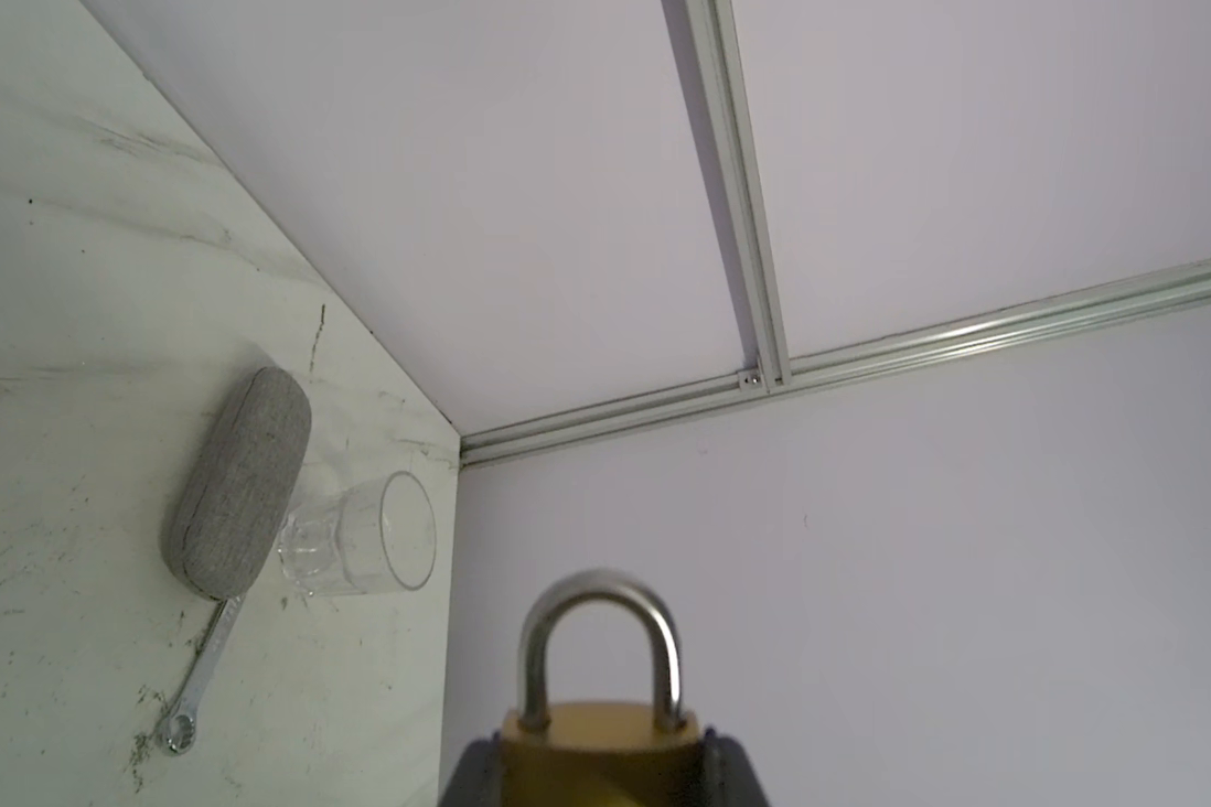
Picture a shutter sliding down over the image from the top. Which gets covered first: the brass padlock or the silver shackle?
the silver shackle

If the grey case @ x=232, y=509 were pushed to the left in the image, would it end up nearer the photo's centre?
no

